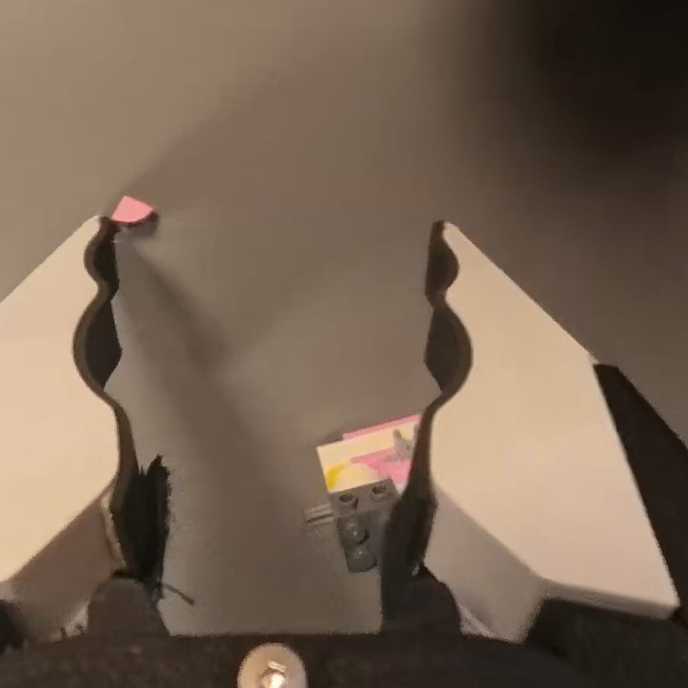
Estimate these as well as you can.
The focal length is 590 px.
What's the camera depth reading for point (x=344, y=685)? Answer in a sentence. Seen from the camera, point (x=344, y=685) lies at a depth of 5.4 cm.
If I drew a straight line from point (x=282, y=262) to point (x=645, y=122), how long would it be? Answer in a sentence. A string stretched from point (x=282, y=262) to point (x=645, y=122) would measure 10.2 cm.
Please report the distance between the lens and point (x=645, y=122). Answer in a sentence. The estimated depth of point (x=645, y=122) from the camera is 15.8 cm.
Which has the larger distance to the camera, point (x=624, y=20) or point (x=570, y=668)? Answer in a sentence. As for point (x=624, y=20) and point (x=570, y=668), the farther away is point (x=624, y=20).
